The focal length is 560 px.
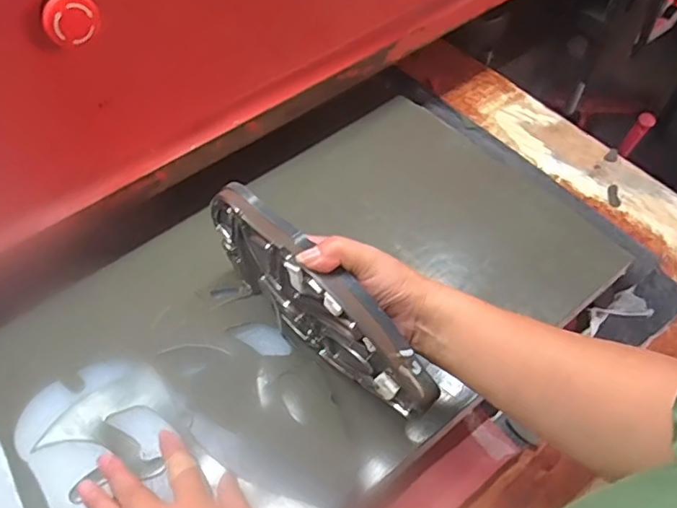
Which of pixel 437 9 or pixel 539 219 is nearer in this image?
pixel 539 219

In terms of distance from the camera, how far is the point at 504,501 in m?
0.449

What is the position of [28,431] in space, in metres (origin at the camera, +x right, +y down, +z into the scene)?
(-0.260, 0.150, 0.451)

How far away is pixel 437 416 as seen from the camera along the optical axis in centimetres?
47.6

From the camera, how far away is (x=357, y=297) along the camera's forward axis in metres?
0.393

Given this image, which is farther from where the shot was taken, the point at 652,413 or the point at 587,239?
the point at 587,239

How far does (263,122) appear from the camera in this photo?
593 mm

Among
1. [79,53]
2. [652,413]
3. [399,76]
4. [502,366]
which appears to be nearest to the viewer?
[652,413]

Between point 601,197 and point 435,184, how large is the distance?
205 mm

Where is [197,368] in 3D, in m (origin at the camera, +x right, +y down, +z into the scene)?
(-0.123, 0.100, 0.474)

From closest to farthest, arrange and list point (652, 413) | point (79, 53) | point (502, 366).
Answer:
1. point (652, 413)
2. point (502, 366)
3. point (79, 53)

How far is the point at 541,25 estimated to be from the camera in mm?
943

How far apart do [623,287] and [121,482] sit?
504mm

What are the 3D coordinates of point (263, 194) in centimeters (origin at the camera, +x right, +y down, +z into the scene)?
(-8.2, -6.3, 60.9)

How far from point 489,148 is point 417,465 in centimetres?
39.3

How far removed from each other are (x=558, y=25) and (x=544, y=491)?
2.532 feet

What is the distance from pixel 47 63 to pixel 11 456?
0.374m

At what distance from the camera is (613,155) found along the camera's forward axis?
2.311 ft

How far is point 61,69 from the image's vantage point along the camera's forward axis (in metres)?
0.559

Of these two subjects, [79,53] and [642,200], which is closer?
[79,53]

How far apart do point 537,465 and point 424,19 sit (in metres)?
0.491

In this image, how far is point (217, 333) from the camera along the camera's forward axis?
50.0 cm

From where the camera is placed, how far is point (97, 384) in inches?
18.92
